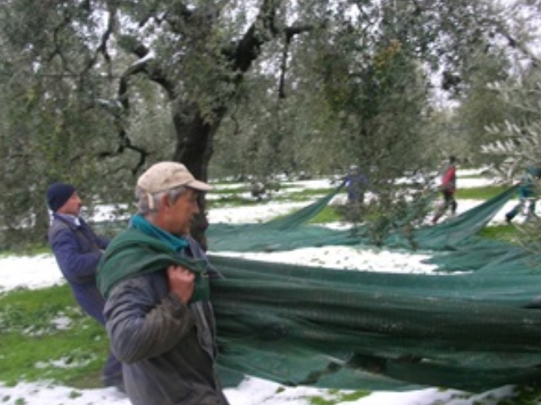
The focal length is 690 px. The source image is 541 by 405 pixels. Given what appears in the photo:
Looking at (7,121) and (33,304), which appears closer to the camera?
(7,121)

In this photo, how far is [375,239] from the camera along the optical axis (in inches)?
253

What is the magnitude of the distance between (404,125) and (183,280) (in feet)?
12.9

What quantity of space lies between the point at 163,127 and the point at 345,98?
15.4 feet

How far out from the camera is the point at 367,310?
3.85 meters

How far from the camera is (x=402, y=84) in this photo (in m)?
5.99

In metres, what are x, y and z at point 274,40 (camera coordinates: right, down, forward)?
(0.05, -1.79, 7.66)

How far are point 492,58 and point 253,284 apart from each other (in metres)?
3.29

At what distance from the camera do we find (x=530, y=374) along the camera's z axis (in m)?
4.34

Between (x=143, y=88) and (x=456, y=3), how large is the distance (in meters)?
4.19

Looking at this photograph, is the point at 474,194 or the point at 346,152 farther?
the point at 474,194

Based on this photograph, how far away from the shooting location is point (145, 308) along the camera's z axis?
2614 mm

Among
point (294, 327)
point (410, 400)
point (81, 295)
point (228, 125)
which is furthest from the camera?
point (228, 125)

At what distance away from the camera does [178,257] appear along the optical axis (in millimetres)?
2744

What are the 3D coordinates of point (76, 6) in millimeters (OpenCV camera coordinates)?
(-1836, -1860, 6516)

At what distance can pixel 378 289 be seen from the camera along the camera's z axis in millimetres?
5231

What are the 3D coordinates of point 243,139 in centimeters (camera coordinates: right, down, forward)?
(-38, -89, 979)

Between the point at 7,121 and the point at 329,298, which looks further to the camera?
the point at 7,121

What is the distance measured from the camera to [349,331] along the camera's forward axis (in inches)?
151

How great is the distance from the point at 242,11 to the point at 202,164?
294 centimetres

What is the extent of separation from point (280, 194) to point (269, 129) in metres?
23.3

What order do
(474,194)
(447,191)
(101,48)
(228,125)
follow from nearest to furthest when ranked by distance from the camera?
1. (101,48)
2. (228,125)
3. (447,191)
4. (474,194)

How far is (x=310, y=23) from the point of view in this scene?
6.53 m
